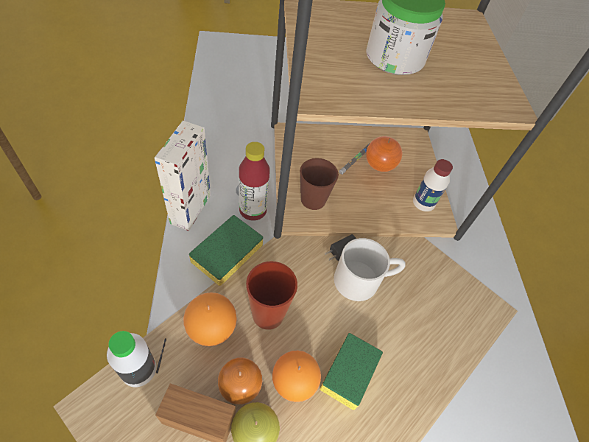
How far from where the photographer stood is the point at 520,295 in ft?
2.573

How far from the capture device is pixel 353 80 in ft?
2.037

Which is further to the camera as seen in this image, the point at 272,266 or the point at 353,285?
the point at 353,285

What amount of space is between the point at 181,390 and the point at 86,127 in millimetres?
1585

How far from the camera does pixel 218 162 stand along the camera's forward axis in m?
0.892

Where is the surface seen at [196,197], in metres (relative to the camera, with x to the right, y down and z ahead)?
(-0.171, -0.042, 0.769)

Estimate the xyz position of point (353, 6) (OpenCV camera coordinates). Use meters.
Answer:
(0.098, -0.355, 0.733)

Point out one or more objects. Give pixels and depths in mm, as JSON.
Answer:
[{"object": "block", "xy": [196, 414], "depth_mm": 568}, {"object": "mug", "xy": [364, 266], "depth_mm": 781}, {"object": "box", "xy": [184, 174], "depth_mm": 686}, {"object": "bottle", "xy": [253, 183], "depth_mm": 730}]

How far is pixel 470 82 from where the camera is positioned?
64.5cm

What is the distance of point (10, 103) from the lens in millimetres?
1886

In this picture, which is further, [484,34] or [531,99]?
[531,99]

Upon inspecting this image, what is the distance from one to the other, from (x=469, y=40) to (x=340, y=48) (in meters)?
0.219

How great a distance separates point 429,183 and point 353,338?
1.043ft

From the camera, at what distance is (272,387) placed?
2.139ft

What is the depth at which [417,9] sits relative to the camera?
564 millimetres

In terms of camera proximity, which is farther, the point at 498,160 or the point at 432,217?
the point at 498,160

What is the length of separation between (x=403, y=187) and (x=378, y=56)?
12.83 inches

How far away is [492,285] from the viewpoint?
0.790 m
